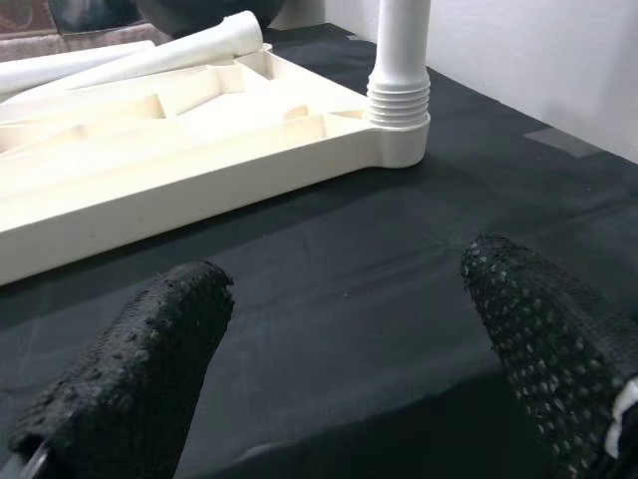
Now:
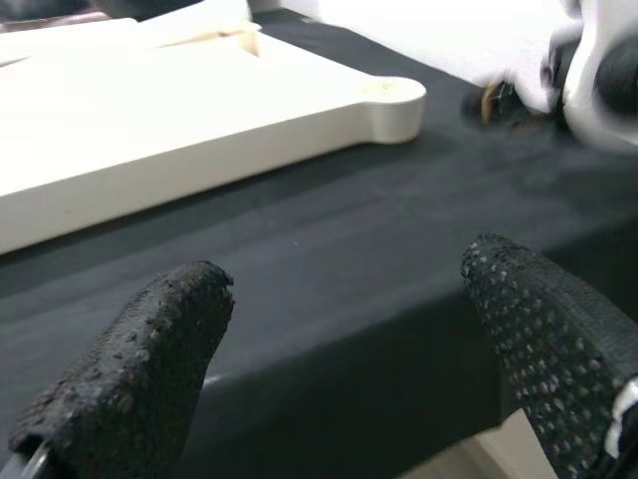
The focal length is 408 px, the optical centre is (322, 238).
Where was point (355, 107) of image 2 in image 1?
[362, 134]
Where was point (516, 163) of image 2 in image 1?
[527, 189]
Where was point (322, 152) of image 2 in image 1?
[329, 178]
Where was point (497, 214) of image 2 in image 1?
hidden
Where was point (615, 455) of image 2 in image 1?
on the gripper
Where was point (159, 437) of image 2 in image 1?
on the gripper
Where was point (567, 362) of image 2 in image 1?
on the gripper
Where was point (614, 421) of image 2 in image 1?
on the gripper
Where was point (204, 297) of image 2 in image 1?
on the gripper
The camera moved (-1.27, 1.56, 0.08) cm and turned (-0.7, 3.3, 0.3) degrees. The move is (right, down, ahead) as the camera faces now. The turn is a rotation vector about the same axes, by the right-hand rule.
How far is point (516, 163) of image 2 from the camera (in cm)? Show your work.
Same point in image 1: (527, 189)
Lens distortion: small
With the camera's turn undone = (527, 189) rotated by (0.7, -3.3, -0.3) degrees = (498, 184)
Shift in y = 184 - 163 = 21 px
Pixels from centre = 184 - 238 = -54 px
Depth = (focal length · move down - pixels from centre · move ahead) / shift = (408 · 1.56 - (-54) · 0.08) / 21 = (636.48 - (-4.32)) / 21 = 640.8 / 21 = 30.5 cm
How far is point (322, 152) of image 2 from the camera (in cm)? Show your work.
Same point in image 1: (329, 178)
Lens distortion: small
With the camera's turn undone = (329, 178) rotated by (0.7, -3.3, -0.3) degrees = (305, 173)
Shift in y = 173 - 152 = 21 px
Pixels from centre = 173 - 238 = -65 px
Depth = (focal length · move down - pixels from centre · move ahead) / shift = (408 · 1.56 - (-65) · 0.08) / 21 = (636.48 - (-5.2)) / 21 = 641.68 / 21 = 30.6 cm
